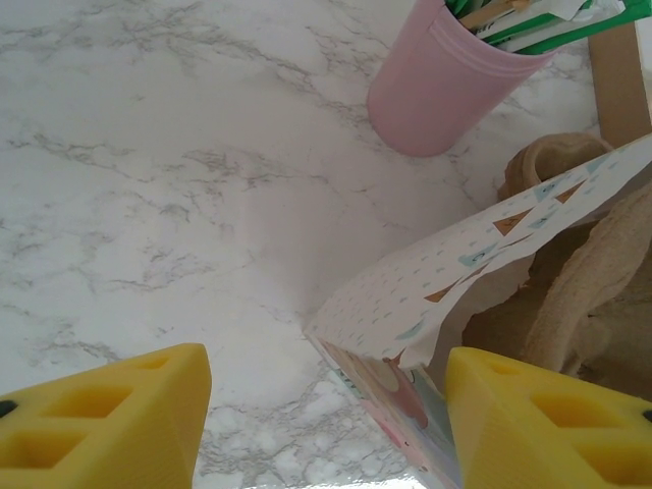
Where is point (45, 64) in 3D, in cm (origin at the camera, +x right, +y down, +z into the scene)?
(-24.6, -15.8, 34.7)

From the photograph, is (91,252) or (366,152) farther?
(366,152)

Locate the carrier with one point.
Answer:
(571, 295)

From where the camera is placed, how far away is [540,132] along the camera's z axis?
0.435m

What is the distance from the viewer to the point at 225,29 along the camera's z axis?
1.268 ft

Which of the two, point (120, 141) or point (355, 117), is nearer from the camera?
point (120, 141)

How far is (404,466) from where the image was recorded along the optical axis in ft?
1.116

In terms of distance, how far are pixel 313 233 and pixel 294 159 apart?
0.240 ft

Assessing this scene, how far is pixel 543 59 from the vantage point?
25.8 cm

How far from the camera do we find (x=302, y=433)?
0.330 m

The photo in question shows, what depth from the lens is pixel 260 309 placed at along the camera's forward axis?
1.124ft

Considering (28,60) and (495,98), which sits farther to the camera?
(28,60)

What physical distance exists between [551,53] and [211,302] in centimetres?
30.9

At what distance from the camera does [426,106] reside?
1.065 feet

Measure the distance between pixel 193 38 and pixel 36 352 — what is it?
30.7 cm

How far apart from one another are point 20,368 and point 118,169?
0.173m

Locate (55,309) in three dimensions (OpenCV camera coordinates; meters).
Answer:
(-0.213, 0.052, 0.312)

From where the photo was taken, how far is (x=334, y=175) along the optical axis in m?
0.379
